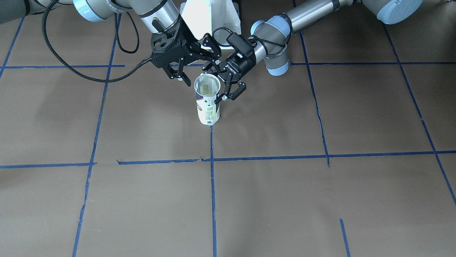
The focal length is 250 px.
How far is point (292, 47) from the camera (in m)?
1.062
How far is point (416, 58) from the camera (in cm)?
106.2
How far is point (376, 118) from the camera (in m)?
0.928
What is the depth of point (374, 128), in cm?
91.6
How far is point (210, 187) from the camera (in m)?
0.795
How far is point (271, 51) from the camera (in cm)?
77.1
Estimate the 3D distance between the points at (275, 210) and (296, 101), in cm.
41.4
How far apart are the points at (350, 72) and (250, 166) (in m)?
0.587
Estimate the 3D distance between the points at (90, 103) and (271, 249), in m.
0.798
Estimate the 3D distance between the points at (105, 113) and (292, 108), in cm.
68.5
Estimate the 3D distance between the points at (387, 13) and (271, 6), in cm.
53.9
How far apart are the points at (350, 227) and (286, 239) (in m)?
0.204
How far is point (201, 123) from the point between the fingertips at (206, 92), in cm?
16.9
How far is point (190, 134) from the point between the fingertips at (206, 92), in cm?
19.3
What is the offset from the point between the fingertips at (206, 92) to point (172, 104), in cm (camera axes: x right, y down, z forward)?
-14.1, 1.6, 17.5
